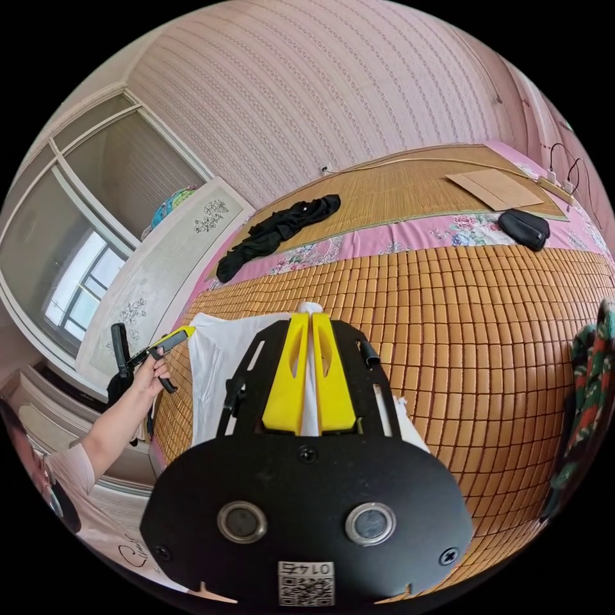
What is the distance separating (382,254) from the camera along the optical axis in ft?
1.30

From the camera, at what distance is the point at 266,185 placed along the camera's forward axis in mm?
1237

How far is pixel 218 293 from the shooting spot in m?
0.80

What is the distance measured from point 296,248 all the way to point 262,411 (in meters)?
0.64

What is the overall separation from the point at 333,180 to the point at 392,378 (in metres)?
1.12

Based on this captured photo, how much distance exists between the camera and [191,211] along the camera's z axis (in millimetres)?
1047

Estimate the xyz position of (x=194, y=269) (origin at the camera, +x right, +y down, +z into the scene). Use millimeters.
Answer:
(-805, -309, 1088)

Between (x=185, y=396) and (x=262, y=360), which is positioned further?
(x=185, y=396)

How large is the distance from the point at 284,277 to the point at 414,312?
402 mm

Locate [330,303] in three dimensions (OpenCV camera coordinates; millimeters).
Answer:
(47, -23, 394)

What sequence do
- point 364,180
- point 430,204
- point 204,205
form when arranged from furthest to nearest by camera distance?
point 204,205 → point 364,180 → point 430,204

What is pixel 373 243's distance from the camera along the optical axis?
43.2 cm

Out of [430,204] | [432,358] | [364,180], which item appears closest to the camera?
[432,358]

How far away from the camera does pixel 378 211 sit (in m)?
0.50

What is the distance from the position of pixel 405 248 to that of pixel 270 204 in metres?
1.34

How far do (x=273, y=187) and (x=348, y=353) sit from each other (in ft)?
5.21

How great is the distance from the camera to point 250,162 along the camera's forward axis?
107.3 cm

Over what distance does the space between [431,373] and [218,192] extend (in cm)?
175.6

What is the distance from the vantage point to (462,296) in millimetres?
242

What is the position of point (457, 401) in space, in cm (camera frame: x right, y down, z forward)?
(20.2, 12.0, 17.7)

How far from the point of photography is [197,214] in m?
1.08

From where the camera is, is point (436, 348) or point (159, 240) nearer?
point (436, 348)
